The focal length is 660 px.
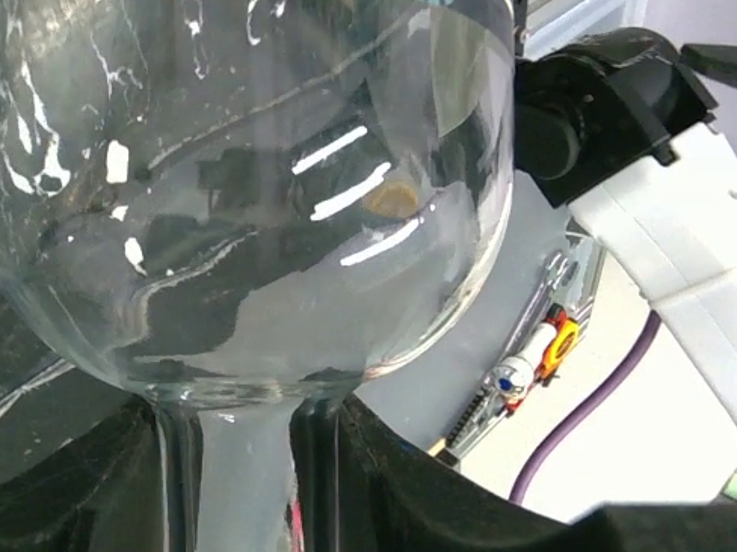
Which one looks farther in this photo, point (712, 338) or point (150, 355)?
point (712, 338)

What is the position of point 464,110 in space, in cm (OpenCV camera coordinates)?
(1.4, -2.5, 10.4)

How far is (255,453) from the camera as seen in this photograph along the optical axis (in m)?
0.103

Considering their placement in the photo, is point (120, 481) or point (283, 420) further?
point (283, 420)

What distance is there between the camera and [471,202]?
0.106 m

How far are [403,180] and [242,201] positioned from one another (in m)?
0.024

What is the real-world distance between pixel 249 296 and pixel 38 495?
0.037m

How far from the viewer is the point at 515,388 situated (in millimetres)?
751

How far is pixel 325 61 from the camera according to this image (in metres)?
0.087

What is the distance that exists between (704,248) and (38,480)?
12.65 inches

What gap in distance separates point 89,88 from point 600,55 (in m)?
0.303

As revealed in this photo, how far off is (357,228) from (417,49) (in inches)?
1.06

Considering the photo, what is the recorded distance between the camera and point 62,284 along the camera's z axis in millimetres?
87

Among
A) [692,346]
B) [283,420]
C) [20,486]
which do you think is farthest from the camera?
[692,346]

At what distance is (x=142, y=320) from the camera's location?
0.286 feet

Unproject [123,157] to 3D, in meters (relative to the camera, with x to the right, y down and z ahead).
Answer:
(-0.032, -0.016, 0.082)

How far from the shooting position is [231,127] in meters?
0.084

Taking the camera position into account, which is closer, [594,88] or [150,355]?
[150,355]

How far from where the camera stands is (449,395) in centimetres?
71.2

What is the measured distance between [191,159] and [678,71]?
0.333 metres

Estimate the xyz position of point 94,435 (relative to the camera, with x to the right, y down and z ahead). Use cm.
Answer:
(-4.4, 2.5, 9.8)

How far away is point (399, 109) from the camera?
9.4 cm

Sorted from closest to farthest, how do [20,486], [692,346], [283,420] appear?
[20,486] < [283,420] < [692,346]
